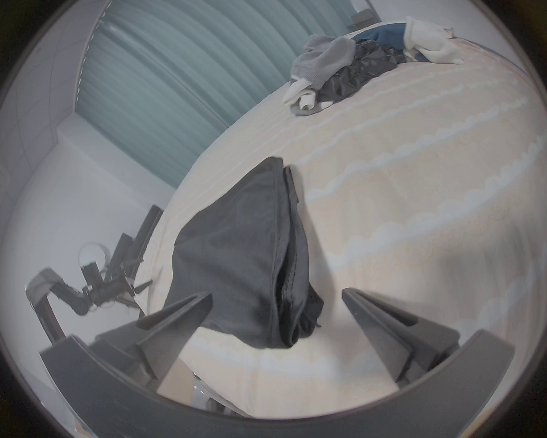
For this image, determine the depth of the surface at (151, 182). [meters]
Looks like 2.015 meters.

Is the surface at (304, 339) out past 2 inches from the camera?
yes

